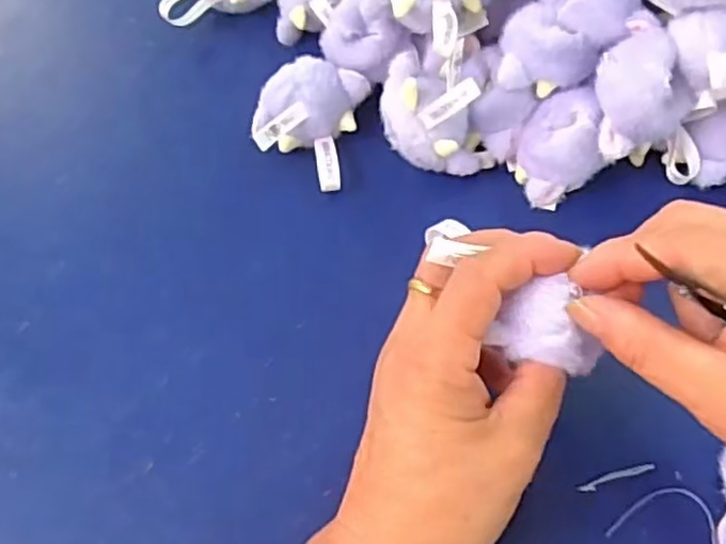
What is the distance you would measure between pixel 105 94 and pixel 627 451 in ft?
1.301

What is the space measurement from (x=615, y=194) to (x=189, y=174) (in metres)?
0.257

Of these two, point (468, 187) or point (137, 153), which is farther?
point (137, 153)

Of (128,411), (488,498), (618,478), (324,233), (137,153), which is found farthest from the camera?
(137,153)

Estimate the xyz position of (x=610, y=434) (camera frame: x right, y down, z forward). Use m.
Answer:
(0.114, 0.075, 0.338)

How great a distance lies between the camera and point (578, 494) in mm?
333

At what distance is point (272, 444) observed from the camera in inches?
14.08

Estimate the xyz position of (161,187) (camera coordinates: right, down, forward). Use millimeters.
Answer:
(-124, -53, 450)

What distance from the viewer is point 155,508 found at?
1.135ft

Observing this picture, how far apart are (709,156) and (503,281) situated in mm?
200

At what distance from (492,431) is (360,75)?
24.7 centimetres

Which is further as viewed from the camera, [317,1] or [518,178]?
[317,1]

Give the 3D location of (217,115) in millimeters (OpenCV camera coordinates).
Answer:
(-96, -104, 477)

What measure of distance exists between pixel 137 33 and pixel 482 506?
41.7 centimetres

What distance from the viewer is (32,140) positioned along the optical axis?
18.87 inches

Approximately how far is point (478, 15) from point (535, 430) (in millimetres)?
257

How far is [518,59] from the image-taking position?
0.396 metres

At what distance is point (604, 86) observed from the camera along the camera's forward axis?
0.378 meters

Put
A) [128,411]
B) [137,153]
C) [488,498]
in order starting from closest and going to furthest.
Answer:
[488,498] → [128,411] → [137,153]

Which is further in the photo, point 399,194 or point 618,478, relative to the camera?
point 399,194

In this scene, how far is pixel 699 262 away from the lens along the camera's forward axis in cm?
24.2

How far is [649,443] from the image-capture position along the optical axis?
1.101 ft

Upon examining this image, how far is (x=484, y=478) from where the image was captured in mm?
269
